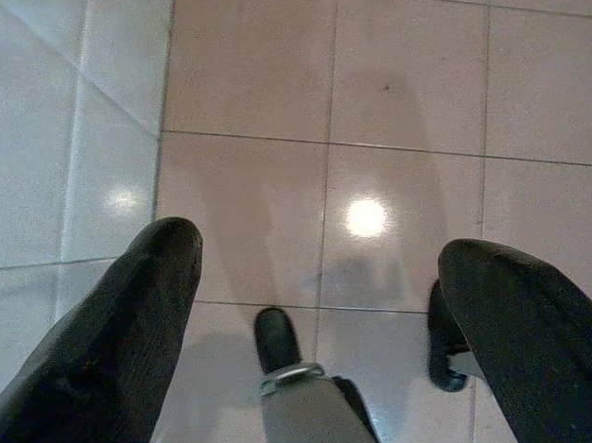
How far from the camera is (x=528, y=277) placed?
0.234ft

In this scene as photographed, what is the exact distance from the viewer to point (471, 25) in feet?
2.194

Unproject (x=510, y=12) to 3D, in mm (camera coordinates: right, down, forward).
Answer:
(380, -371, 673)

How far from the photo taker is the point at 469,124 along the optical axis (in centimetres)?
66.9

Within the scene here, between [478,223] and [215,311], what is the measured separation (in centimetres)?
47.7

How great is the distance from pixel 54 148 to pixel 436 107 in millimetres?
577

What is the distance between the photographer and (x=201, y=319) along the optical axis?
25.32 inches

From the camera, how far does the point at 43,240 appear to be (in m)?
0.352

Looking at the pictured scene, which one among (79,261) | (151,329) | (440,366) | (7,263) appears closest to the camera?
(151,329)

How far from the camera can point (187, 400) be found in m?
0.635

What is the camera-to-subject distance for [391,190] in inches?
26.01

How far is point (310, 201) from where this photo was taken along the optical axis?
652 millimetres

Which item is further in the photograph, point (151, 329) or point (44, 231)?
point (44, 231)

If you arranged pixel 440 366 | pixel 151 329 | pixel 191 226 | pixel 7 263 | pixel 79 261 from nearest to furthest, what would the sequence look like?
1. pixel 151 329
2. pixel 191 226
3. pixel 7 263
4. pixel 79 261
5. pixel 440 366

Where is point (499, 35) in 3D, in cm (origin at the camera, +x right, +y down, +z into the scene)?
(36.1, -33.0, 67.2)

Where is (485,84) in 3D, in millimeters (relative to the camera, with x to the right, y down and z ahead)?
(335, -242, 671)

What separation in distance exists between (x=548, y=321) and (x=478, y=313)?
2.3 cm

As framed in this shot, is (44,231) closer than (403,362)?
Yes

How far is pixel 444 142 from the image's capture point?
2.186 feet

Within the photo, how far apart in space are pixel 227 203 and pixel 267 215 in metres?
0.069

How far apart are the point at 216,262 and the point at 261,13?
1.396 feet

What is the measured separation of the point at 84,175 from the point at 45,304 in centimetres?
13.3

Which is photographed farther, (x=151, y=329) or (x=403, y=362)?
(x=403, y=362)
